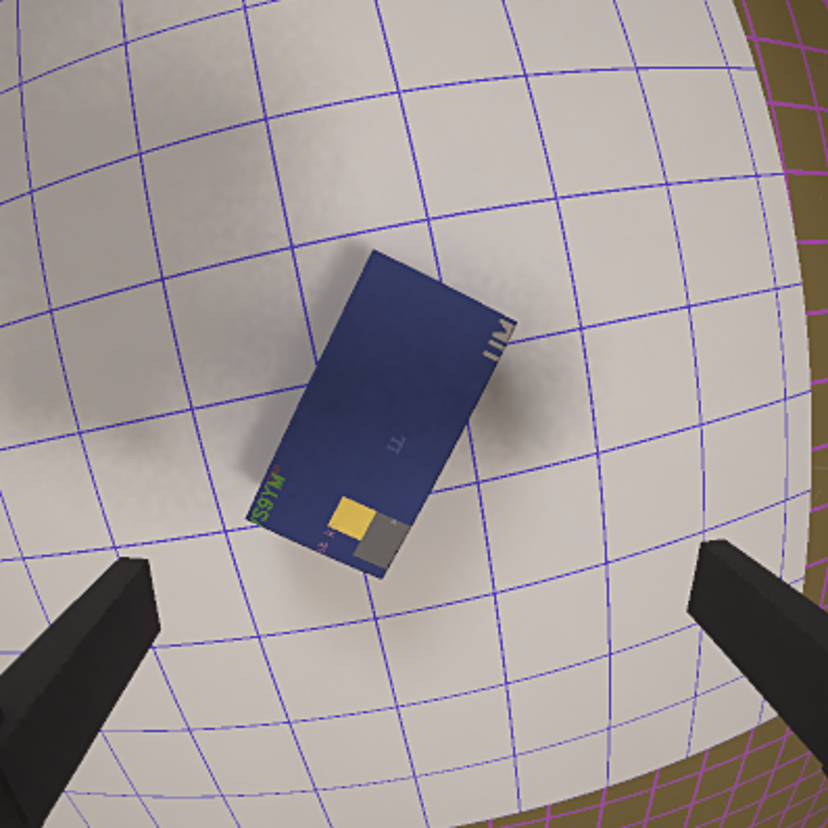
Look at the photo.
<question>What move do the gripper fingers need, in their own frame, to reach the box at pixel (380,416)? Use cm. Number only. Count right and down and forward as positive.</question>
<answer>[-1.0, -2.4, 4.5]</answer>
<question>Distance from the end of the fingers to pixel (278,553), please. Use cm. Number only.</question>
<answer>8.5</answer>
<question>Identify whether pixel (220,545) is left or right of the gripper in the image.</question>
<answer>left</answer>
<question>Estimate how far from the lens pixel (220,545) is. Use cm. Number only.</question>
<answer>17.1</answer>
